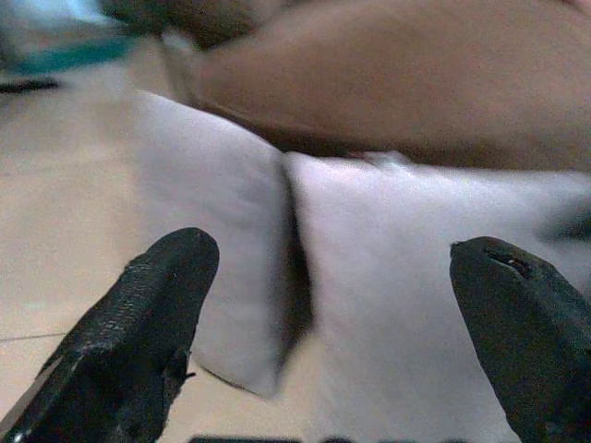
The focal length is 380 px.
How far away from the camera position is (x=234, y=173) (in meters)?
0.369

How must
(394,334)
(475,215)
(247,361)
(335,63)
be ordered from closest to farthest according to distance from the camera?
(475,215)
(394,334)
(335,63)
(247,361)

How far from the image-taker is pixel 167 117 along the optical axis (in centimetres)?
43.3

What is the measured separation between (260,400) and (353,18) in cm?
55.4

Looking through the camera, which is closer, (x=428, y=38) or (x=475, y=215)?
(x=475, y=215)

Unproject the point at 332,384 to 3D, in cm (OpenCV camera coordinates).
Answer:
(3.7, 19.8, 45.3)

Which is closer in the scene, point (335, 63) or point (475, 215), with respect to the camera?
point (475, 215)

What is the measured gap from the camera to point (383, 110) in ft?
1.262

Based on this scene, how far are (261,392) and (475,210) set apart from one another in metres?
0.415

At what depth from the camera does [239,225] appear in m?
0.393

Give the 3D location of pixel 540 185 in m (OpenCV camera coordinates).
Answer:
(0.192, -0.028, 0.303)

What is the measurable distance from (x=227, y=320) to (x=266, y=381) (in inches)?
5.41

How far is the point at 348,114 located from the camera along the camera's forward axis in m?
0.395

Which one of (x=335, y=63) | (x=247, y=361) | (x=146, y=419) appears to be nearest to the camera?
(x=146, y=419)

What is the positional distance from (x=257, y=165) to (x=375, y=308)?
18.1 cm

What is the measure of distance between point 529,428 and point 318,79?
402 millimetres

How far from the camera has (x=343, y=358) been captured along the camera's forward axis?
41.5 cm

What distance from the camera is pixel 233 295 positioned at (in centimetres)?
44.2

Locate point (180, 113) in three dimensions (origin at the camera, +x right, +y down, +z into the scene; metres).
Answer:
(-0.140, -0.124, 0.429)

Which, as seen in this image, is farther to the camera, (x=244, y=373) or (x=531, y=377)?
(x=244, y=373)

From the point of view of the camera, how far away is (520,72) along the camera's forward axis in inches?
14.56

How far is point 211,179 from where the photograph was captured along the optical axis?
0.379 meters

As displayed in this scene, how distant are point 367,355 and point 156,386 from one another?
35.5 centimetres
